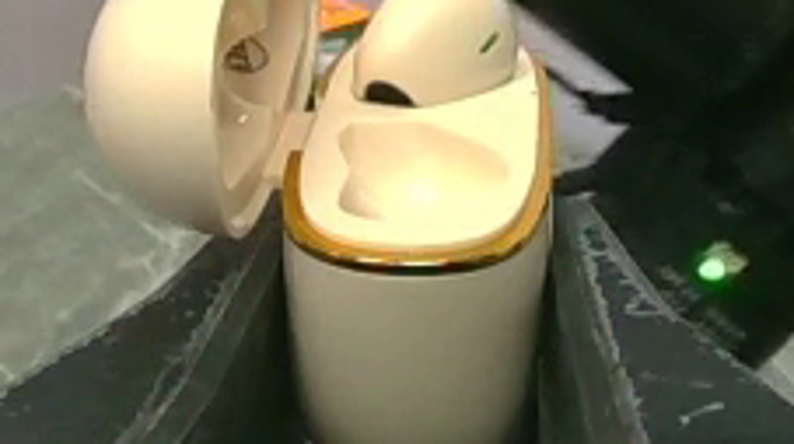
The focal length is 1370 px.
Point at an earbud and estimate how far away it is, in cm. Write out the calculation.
Position in the image: (442, 33)
Endpoints: (362, 36), (515, 36)
Size in pixels = 515 - 362 = 153 px
Physical size ~ 1.5 cm
Depth = focal length * physical size / size in pixels = 1370 * 1.5 / 153 = 13.4 cm
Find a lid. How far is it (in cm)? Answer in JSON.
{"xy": [201, 43], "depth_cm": 10.8}
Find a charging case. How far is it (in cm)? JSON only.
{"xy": [417, 208], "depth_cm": 11.2}
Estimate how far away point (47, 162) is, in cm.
80.8
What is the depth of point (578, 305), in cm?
10.9
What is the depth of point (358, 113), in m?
0.128
